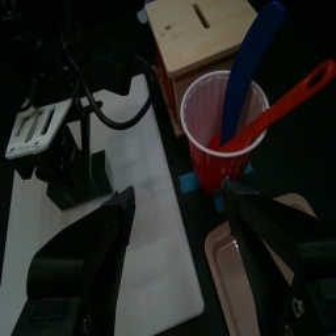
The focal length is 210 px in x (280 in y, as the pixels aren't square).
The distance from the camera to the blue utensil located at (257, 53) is 22.0 centimetres.
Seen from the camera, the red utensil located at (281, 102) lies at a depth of 19.8 centimetres.
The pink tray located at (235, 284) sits 25.6 centimetres from the camera.
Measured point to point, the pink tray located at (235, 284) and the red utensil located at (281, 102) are 16.9 centimetres apart.
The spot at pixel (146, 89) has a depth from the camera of 42.5 centimetres.
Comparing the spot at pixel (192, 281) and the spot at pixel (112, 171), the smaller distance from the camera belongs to the spot at pixel (192, 281).
